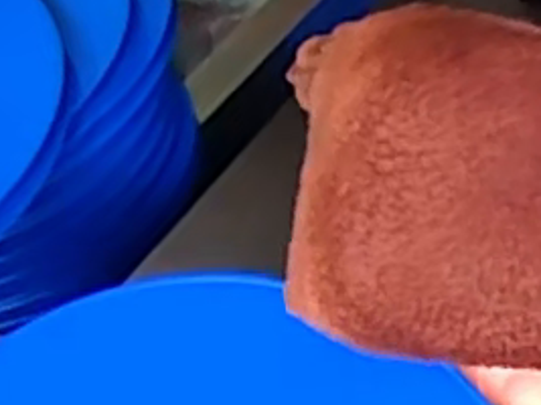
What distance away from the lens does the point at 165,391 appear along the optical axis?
1.053 ft

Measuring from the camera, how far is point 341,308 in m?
0.291

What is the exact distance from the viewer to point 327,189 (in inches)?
11.03

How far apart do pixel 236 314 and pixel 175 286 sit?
0.018 metres

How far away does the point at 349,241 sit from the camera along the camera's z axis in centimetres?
28.5

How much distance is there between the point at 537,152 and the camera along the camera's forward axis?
297mm

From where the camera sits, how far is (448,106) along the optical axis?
11.19 inches

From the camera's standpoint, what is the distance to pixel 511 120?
0.956 feet

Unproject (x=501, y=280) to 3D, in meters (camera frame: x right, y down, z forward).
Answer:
(0.060, 0.020, 0.303)

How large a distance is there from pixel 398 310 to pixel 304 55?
120mm

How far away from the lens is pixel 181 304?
1.092ft

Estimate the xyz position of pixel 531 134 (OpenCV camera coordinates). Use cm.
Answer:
(6.6, -1.7, 29.5)

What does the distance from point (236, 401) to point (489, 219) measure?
0.085 m

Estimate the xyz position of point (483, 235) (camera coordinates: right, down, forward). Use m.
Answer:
(0.054, 0.009, 0.297)

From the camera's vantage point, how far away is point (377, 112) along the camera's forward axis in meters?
0.278
